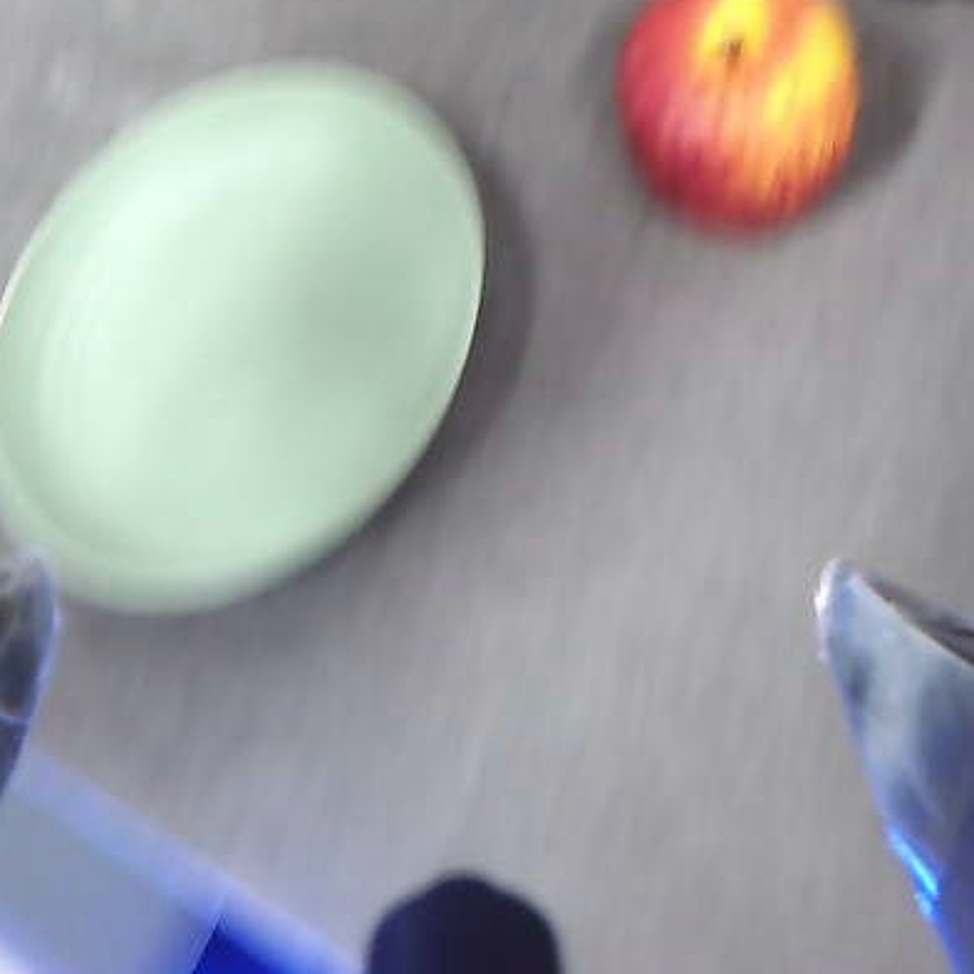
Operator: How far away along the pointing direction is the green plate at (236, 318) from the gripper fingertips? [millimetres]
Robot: 296 mm
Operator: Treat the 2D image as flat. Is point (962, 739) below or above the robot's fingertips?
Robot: below
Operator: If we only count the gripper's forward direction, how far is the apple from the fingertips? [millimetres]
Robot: 217 mm
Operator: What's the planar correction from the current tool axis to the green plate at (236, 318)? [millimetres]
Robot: 80 mm to the left and 63 mm down
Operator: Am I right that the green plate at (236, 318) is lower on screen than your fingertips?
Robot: no
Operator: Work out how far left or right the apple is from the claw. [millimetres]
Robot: 84 mm to the right
